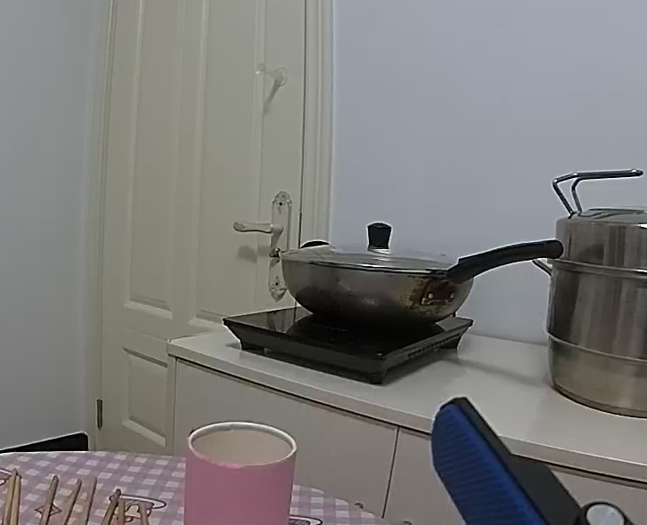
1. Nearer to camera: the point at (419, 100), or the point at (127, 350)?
the point at (419, 100)
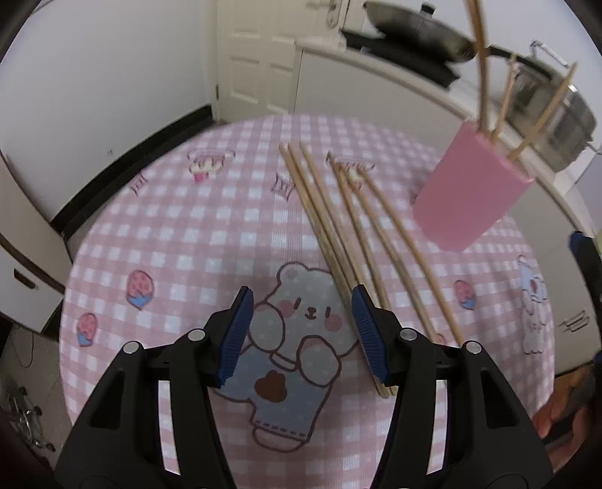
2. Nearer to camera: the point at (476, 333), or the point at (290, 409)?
the point at (290, 409)
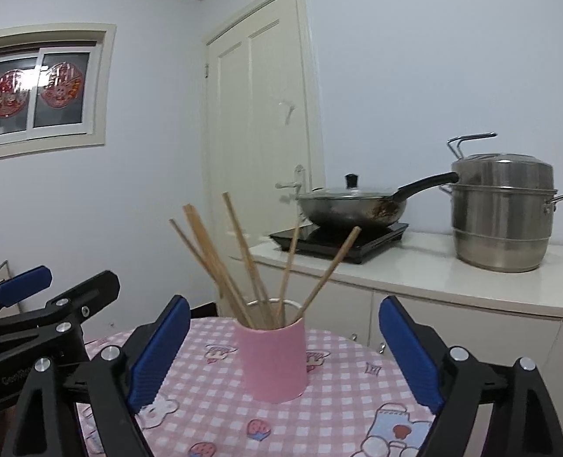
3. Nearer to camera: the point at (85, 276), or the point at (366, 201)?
the point at (366, 201)
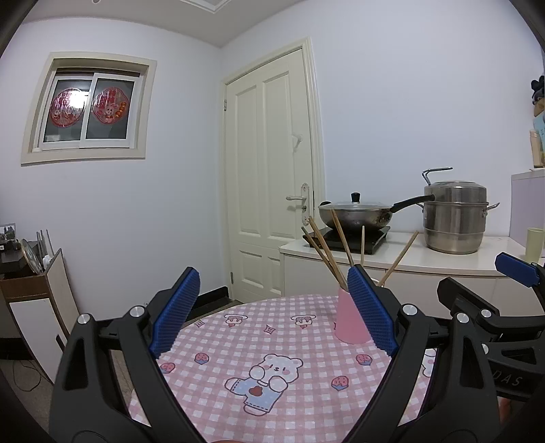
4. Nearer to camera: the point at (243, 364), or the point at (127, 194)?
the point at (243, 364)
